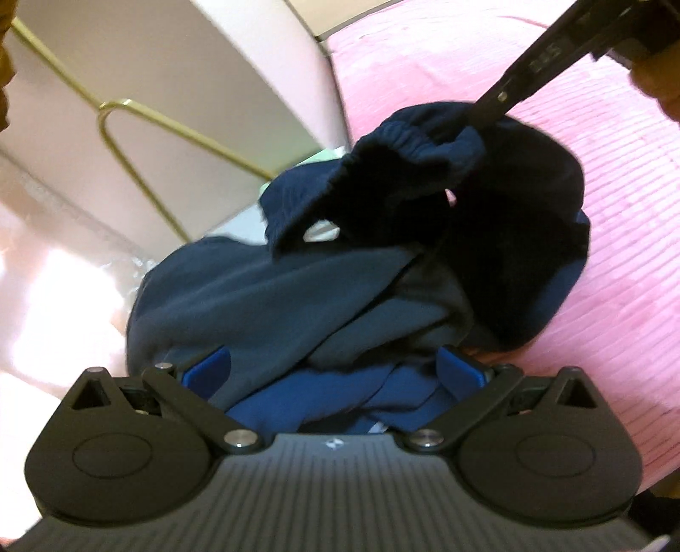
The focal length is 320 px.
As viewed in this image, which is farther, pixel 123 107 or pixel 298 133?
pixel 298 133

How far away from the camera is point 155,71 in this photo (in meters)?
0.440

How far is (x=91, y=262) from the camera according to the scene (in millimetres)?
749

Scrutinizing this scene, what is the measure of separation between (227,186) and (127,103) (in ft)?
1.213

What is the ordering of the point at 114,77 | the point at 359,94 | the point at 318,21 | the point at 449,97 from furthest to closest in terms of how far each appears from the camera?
the point at 318,21, the point at 359,94, the point at 449,97, the point at 114,77

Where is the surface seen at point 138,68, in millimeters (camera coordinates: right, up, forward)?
(-392, 401, 421)

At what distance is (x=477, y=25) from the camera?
69.5 centimetres

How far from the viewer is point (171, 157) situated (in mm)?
612

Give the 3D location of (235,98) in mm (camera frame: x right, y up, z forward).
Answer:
(-209, 351, 534)

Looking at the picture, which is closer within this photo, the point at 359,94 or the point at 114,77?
the point at 114,77

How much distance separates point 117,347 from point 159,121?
692 mm

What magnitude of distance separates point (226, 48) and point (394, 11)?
107.7cm

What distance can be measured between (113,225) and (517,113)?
3.629 feet

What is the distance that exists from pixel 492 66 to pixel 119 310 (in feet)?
4.065

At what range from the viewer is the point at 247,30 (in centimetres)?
52.8

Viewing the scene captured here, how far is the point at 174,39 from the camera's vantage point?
39.3 cm

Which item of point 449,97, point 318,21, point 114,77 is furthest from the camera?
point 318,21

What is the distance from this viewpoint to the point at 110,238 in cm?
80.7

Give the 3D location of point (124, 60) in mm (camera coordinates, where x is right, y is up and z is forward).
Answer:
(-418, 415, 394)

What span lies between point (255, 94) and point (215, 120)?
10.0 cm

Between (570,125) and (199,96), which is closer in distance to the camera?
(570,125)

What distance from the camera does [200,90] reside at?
50.0 centimetres

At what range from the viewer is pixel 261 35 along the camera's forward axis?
595 millimetres
